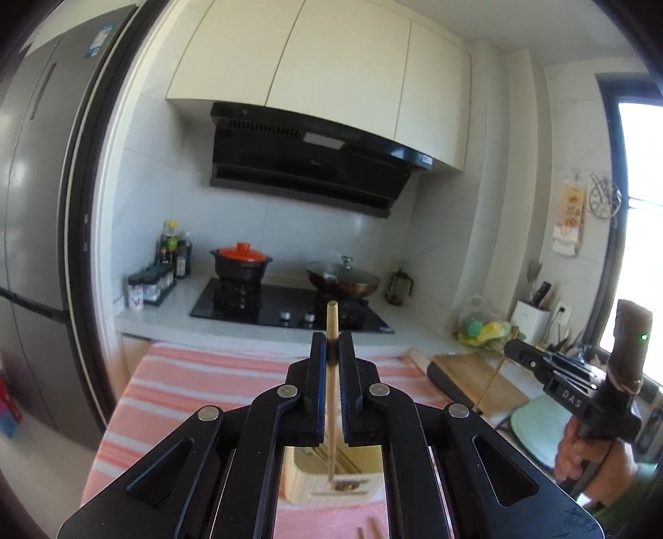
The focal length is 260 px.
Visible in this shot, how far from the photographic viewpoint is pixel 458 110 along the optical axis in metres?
0.895

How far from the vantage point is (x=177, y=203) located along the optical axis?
1040 mm

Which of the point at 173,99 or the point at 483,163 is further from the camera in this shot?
the point at 483,163

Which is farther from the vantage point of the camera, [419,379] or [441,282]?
[441,282]

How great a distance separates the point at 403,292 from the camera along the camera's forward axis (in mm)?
1326

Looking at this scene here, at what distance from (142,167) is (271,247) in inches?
28.65

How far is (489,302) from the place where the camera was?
98.7cm

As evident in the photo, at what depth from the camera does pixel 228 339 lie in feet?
2.253

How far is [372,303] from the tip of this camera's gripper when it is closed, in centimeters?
117.2

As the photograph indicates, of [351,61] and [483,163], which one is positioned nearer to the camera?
[351,61]

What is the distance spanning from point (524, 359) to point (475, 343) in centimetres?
83.0

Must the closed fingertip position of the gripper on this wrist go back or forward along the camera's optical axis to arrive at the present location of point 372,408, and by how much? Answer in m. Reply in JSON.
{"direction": "back", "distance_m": 0.057}

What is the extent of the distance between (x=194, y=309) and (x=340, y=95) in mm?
915

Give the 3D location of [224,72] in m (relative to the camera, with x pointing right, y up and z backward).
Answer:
(-0.370, 0.711, -0.637)

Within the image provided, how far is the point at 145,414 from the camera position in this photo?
36.7 centimetres

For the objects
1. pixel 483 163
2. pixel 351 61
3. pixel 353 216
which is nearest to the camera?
pixel 351 61

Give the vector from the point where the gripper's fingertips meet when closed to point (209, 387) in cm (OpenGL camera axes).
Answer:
(-29.1, -23.9, -39.7)

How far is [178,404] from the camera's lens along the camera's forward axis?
43.9cm

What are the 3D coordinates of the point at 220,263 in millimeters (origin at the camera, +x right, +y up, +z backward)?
(-403, 38, -887)

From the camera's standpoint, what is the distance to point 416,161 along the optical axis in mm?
927

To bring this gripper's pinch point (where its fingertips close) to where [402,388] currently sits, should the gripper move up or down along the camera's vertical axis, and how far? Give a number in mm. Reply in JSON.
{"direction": "down", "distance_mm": 307}

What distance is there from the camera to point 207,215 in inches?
43.47

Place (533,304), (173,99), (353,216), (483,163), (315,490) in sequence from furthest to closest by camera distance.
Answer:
(353,216), (483,163), (533,304), (173,99), (315,490)

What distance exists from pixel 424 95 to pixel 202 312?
121.8cm

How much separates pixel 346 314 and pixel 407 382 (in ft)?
1.269

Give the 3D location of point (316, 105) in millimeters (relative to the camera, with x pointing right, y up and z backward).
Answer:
(-44, 596, -761)

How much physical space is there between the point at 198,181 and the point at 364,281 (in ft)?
2.928
